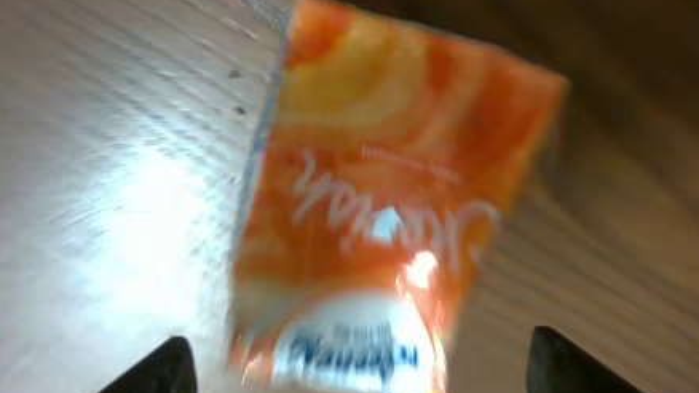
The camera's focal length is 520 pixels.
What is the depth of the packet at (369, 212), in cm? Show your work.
Physical size ≈ 4.7 cm
Edges: (251, 179), (484, 245)
Size in the image = √((484 - 251)² + (245 - 179)²) = 242 px
Distance from the camera = focal length × physical size / size in the image = 520 × 4.7 / 242 = 10.1 cm
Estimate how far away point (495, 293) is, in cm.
13.9
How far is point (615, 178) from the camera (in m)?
0.13
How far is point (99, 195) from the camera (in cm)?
12.7
